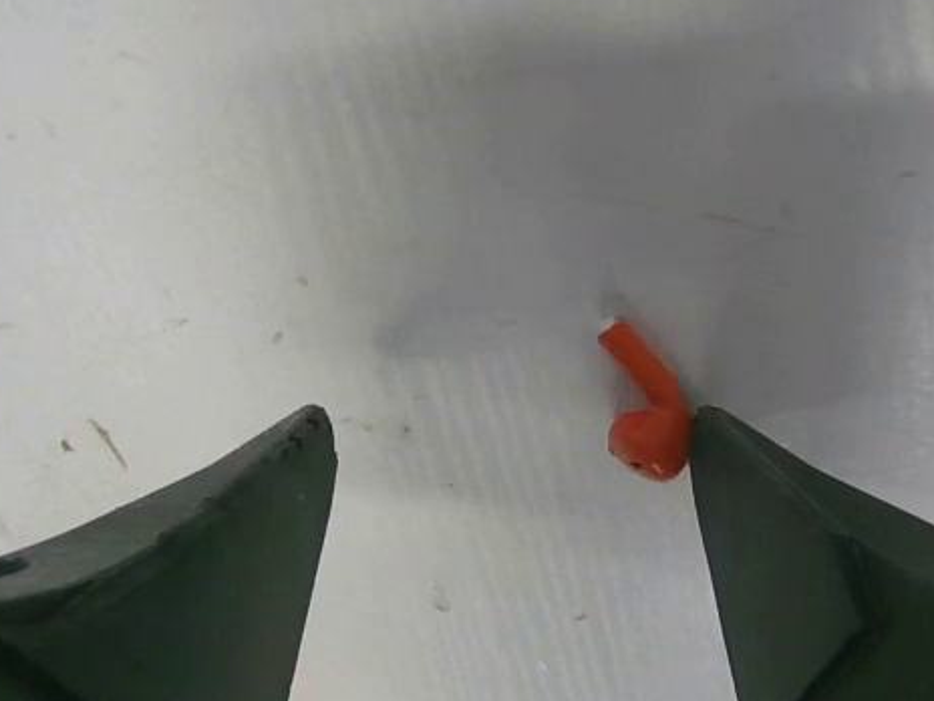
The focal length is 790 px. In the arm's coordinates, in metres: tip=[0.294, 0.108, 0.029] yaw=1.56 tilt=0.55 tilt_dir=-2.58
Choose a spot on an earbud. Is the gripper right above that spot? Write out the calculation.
Earbud: at (649, 442)
Going straight down, the gripper lands at: (531, 391)
Gap right in the image ≈ 0.026 m
Gap up in the image ≈ -0.003 m
Image right, in the arm's axes = (cos(yaw), sin(yaw)) = (cos(1.56), sin(1.56)) = (0.011, 1.000)
Image up, in the arm's axes = (-sin(yaw), cos(yaw)) = (-1.000, 0.011)
Move = gap right × image right + gap up × image up = 0.026 × (0.011, 1.000) + (-0.003) × (-1.000, 0.011) = (0.003, 0.026) m
Goal = tip + move = (0.294, 0.108) + (0.003, 0.026) = (0.297, 0.134) m
Distance to move = √(0.003² + 0.026²) = 0.026 m
Lined up (within 0.02 m)? 0.026 ≥ 0.02, so no
